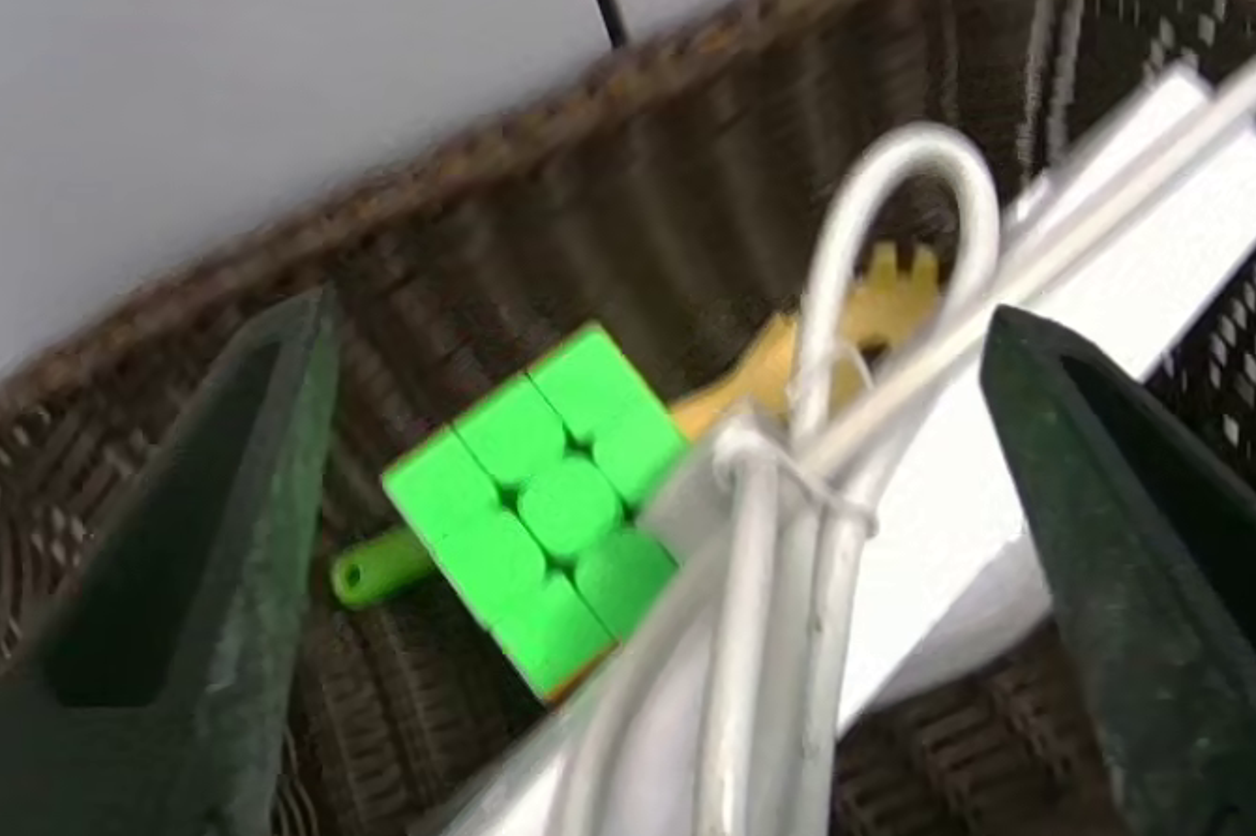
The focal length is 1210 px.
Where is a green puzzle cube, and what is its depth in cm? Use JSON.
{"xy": [525, 484], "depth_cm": 24.6}
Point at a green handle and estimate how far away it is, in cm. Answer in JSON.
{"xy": [383, 563], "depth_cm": 31.2}
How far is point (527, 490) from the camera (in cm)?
24.4
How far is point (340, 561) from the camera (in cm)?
32.2
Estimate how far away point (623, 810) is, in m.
0.183
